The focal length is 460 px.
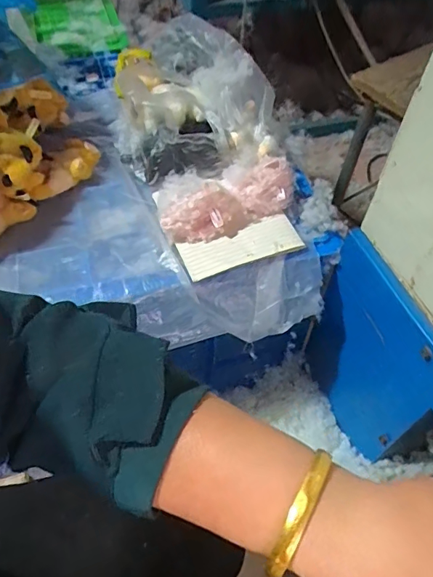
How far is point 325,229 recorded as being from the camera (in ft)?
2.25

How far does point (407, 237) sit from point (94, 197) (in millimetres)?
468

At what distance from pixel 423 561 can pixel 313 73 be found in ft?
5.47

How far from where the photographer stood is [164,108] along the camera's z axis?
707 millimetres

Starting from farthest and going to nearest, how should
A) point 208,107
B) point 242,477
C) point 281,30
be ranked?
point 281,30
point 208,107
point 242,477

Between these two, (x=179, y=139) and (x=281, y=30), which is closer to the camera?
(x=179, y=139)

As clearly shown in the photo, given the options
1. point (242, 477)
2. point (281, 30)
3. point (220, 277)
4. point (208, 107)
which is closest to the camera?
point (242, 477)

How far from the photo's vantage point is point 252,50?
143.5 centimetres

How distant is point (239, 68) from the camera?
2.334ft

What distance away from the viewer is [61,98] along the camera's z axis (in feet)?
2.44

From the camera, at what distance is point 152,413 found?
0.752 feet

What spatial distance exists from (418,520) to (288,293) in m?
0.48

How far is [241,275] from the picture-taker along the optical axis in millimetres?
647

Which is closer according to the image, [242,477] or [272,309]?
[242,477]

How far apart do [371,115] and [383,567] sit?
1049 millimetres

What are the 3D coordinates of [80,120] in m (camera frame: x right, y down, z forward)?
(-0.255, -0.315, 0.858)

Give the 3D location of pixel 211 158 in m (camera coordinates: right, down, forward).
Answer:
(-0.007, -0.204, 0.716)

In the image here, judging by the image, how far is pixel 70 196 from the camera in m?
0.74

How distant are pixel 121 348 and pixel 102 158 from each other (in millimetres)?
621

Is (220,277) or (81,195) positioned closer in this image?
(220,277)

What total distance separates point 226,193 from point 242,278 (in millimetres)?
121

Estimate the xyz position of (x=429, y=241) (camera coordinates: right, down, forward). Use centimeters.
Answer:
(24.6, -5.4, 52.8)

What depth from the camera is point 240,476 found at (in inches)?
8.48
